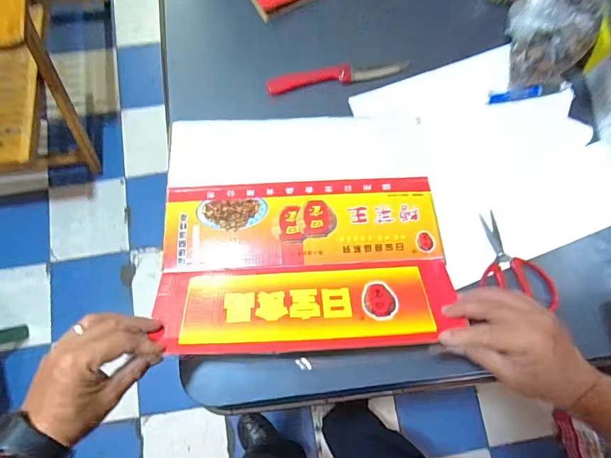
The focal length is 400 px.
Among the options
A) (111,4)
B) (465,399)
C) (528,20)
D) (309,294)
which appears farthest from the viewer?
(111,4)

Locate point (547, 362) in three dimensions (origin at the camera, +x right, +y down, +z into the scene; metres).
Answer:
(0.220, 0.121, 0.368)

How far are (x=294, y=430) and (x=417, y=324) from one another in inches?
38.12

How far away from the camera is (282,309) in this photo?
0.44 meters

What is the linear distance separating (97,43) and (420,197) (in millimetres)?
1401

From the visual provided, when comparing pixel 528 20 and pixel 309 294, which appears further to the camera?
pixel 528 20

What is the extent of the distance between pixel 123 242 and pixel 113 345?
1.02 m

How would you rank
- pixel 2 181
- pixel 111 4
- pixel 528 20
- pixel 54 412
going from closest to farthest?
pixel 54 412 < pixel 528 20 < pixel 2 181 < pixel 111 4

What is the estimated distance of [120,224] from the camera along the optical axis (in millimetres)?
1293

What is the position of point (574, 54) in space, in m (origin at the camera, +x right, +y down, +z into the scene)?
(0.362, -0.234, 0.543)

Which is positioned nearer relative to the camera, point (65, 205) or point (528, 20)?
point (528, 20)

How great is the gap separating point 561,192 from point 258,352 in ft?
1.49

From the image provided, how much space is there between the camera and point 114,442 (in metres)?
1.13

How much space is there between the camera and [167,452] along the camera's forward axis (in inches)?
45.16

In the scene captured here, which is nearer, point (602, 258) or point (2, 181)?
point (602, 258)

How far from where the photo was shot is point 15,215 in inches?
52.56

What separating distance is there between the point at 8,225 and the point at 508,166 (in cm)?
146.8

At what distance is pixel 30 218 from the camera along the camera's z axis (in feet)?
4.43

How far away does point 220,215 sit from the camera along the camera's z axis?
49.1cm

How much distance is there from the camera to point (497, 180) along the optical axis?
55.3 centimetres

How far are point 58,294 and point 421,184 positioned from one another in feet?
3.92

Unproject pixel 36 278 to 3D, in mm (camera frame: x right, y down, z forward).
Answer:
(-837, 155, 1256)

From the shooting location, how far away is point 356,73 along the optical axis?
578 millimetres
